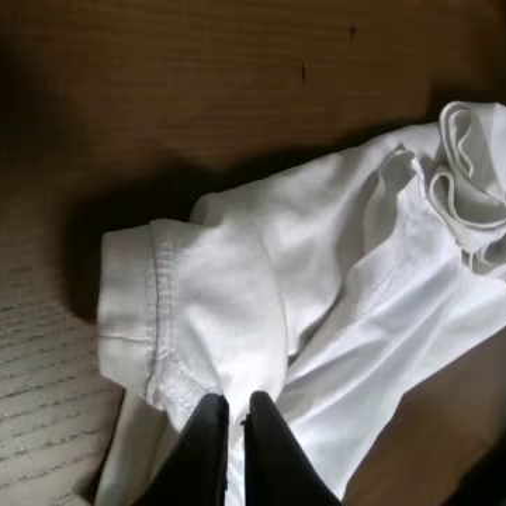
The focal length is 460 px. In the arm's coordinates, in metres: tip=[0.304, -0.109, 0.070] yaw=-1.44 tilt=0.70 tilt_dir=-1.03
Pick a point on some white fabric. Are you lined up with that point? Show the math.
White fabric: at (309, 297)
Where the gripper would land if it went straight down: (126, 345)
Error right in the image ≈ 0.082 m
Error up in the image ≈ -0.001 m
Image right, in the arm's axes = (cos(yaw), sin(yaw)) = (cos(-1.44), sin(-1.44)) = (0.130, -0.991)
Image up, in the arm's axes = (-sin(yaw), cos(yaw)) = (0.991, 0.130)
Move = error right * image right + error up * image up = 0.082 * (0.130, -0.991) + (-0.001) * (0.991, 0.130) = (0.010, -0.081) m
Target = tip + move = (0.304, -0.109) + (0.010, -0.081) = (0.314, -0.190) m
Distance to move = sqrt(0.010^2 + (-0.081)^2) = 0.082 m
Lined up (within 0.02 m)? 0.082 >= 0.02, so no
